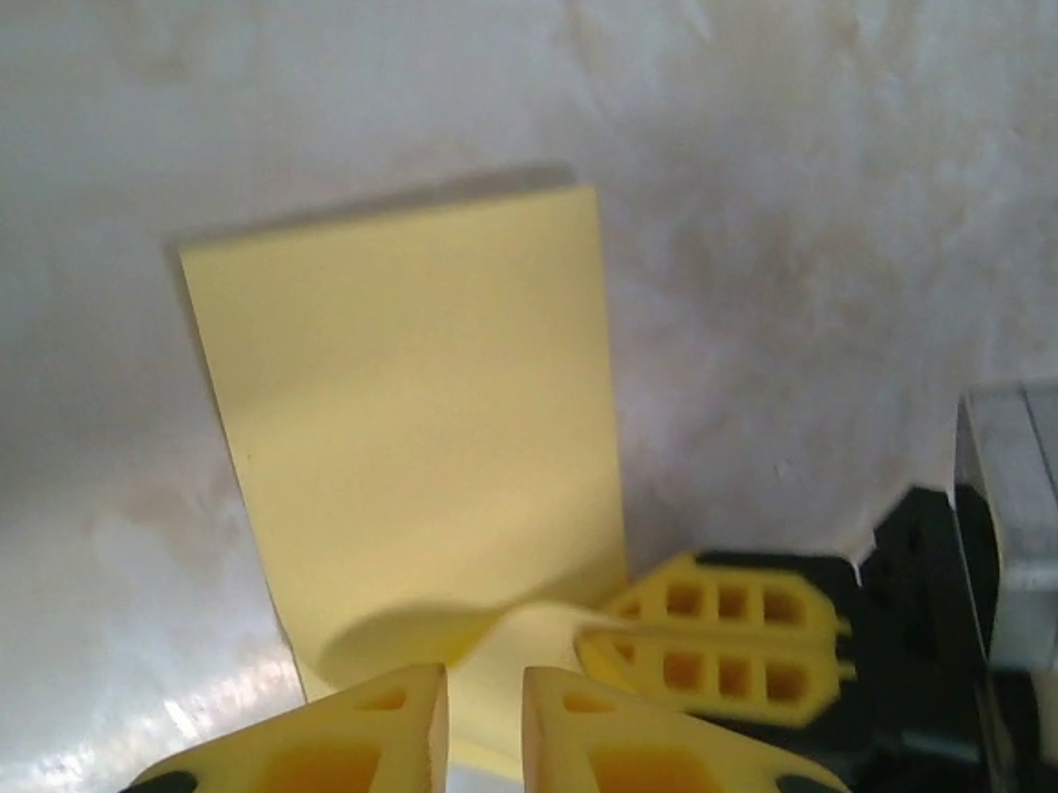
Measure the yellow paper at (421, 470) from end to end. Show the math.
True size: about 13.0 cm
Opposite edges: (386, 214), (462, 758)
Size in pixels = sqrt((462 - 386)^2 + (758 - 214)^2) = 549 px
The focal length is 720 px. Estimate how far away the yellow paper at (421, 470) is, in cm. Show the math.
Depth = focal length * true size / size in pixels = 720 * 13.0 / 549 = 17.0 cm
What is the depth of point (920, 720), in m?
0.151
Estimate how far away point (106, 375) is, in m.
0.123
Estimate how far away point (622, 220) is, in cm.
19.2
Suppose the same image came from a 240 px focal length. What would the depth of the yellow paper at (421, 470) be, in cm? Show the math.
Depth = focal length * true size / size in pixels = 240 * 13.0 / 549 = 5.7 cm
